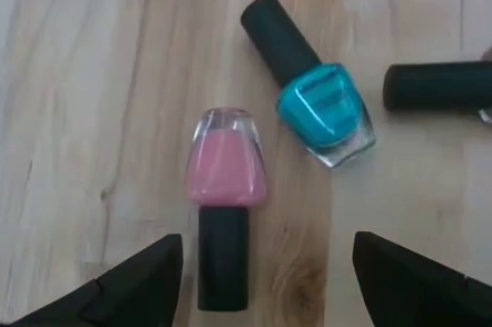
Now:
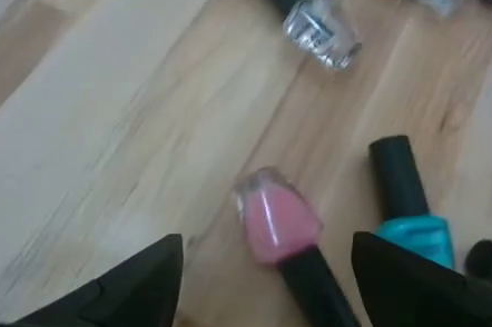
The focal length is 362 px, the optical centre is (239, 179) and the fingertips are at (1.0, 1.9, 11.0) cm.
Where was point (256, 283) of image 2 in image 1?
[181, 209]
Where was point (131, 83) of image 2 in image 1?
out of view
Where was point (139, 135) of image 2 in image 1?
[16, 115]
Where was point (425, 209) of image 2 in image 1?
[316, 60]
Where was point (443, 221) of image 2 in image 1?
[337, 65]
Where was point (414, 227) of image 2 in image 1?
[309, 81]
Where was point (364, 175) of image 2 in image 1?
[253, 56]
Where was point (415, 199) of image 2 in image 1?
[302, 54]
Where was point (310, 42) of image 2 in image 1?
out of view
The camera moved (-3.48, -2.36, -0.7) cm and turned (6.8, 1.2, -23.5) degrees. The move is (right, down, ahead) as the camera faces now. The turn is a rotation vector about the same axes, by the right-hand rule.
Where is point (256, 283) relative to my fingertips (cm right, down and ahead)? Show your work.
Match in image 1: (181, 209)
Lens distortion: small
With the camera's turn undone = (181, 209) rotated by (-6.8, -1.2, 23.5) degrees = (157, 224)
Shift in x = 157 − 256 = -99 px
Pixels from centre = 157 − 239 = -82 px
Depth = (focal length × move right − pixels from centre × move ahead) ÷ shift = (362 × (-3.48) − (-82) × (-0.7)) ÷ (-99) = (-1259.76 − 57.4) ÷ (-99) = -1317.16 ÷ (-99) = 13.3 cm
Right of the camera = (x − centre x) × depth ÷ focal length = (256 − 239) × 13.3 ÷ 362 = 0.6 cm
Down from the camera = (y − centre y) × depth ÷ focal length = (283 − 179) × 13.3 ÷ 362 = 3.8 cm
Offset = (right, down, depth) − fingertips = (0.6, 3.8, 13.3) − (1.0, 1.9, 11.0) = (-0.4, 1.9, 2.3) cm
Between the fingers? no
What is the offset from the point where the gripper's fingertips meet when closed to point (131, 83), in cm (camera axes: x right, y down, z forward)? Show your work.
Match in image 1: out of view, so can't triangulate
Estimated depth ≈ 15.5 cm
Right of the camera = (x − centre x) × depth ÷ focal length = (131 − 239) × 15.5 ÷ 362 = -4.6 cm
Down from the camera = (y − centre y) × depth ÷ focal length = (83 − 179) × 15.5 ÷ 362 = -4.1 cm
Offset = (right, down, depth) − fingertips = (-4.6, -4.1, 15.5) − (1.0, 1.9, 11.0) = (-5.6, -6.0, 4.5) cm
Between the fingers? no
